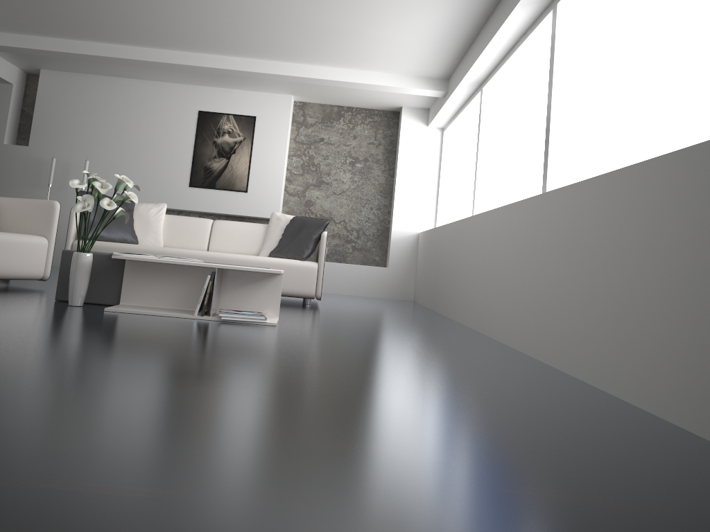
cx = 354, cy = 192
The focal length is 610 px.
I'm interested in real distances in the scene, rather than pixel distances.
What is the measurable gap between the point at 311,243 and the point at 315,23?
1980 millimetres

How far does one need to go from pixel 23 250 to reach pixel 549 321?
3.61 metres

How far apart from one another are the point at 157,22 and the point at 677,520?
5780 millimetres

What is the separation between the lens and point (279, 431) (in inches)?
55.3

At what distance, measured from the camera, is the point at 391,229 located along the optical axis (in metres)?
7.87

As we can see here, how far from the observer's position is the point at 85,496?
95cm

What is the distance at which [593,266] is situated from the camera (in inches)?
101

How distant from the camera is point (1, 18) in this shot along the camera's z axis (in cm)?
612

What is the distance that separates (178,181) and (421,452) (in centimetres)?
691

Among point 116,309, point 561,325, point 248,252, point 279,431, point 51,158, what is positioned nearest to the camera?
point 279,431

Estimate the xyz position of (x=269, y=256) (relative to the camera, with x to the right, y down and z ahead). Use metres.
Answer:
(-0.80, 0.60, 5.72)

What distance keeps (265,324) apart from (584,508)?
8.48 feet

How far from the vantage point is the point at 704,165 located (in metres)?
1.86

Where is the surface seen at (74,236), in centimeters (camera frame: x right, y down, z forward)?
(-242, 38, 527)

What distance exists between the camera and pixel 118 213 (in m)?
3.63

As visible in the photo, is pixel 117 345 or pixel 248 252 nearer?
pixel 117 345

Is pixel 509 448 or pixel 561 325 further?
pixel 561 325

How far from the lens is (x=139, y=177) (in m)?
7.78

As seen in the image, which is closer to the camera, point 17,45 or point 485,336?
point 485,336

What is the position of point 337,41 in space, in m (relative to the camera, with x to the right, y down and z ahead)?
(-0.17, -1.46, 5.89)

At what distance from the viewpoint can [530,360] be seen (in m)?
3.06

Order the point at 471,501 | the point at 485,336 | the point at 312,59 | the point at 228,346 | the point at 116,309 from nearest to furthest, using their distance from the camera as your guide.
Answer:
the point at 471,501 → the point at 228,346 → the point at 116,309 → the point at 485,336 → the point at 312,59

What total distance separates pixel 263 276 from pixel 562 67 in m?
2.33
